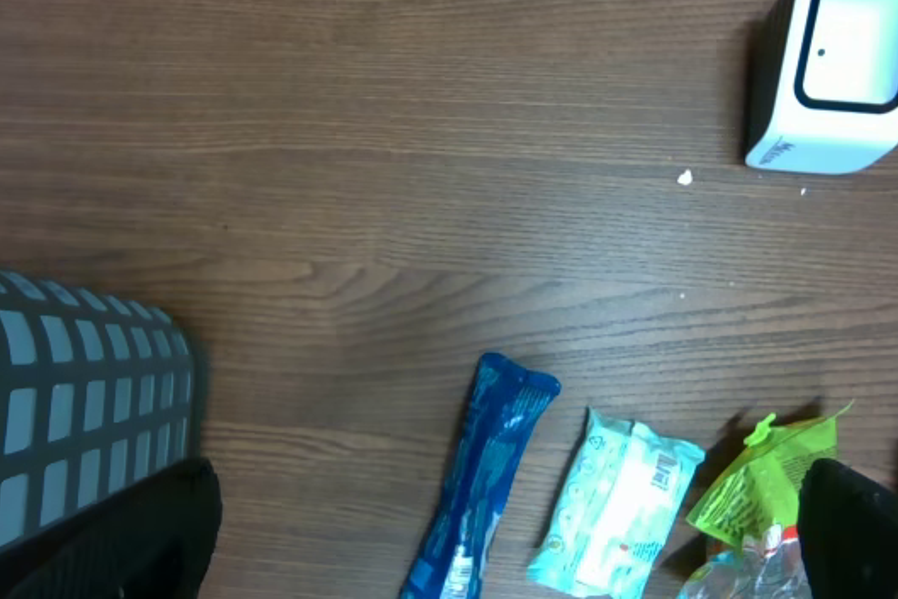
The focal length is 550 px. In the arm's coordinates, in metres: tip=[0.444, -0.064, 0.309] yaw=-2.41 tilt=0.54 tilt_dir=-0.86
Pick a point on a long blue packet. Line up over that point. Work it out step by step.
Long blue packet: pixel (516, 392)
Spot straight below the gripper: (494, 379)
Error right in the picture ≈ 0.015 m
Error up in the picture ≈ -0.008 m
Picture right, in the arm's axes = (cos(yaw), sin(yaw)) = (cos(-2.41), sin(-2.41)) = (-0.744, -0.668)
Picture up, in the arm's axes = (-sin(yaw), cos(yaw)) = (0.668, -0.744)
Move = error right × picture right + error up × picture up = 0.015 × (-0.744, -0.668) + (-0.008) × (0.668, -0.744) = (-0.017, -0.004) m
New position = tip + move = (0.444, -0.064) + (-0.017, -0.004) = (0.427, -0.068) m
Length of the move = √((-0.017)² + (-0.004)²) = 0.017 m
Lined up already (within 0.02 m)? 0.017 < 0.02, so yes
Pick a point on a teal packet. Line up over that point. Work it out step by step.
Teal packet: pixel (632, 470)
Spot straight below the gripper: (494, 379)
Error right in the picture ≈ 0.094 m
Error up in the picture ≈ -0.060 m
Picture right, in the arm's axes = (cos(yaw), sin(yaw)) = (cos(-2.41), sin(-2.41)) = (-0.744, -0.668)
Picture up, in the arm's axes = (-sin(yaw), cos(yaw)) = (0.668, -0.744)
Move = error right × picture right + error up × picture up = 0.094 × (-0.744, -0.668) + (-0.060) × (0.668, -0.744) = (-0.110, -0.018) m
New position = tip + move = (0.444, -0.064) + (-0.110, -0.018) = (0.334, -0.082) m
Length of the move = √((-0.110)² + (-0.018)²) = 0.111 m
Lined up already (within 0.02 m)? 0.111 ≥ 0.02, so no
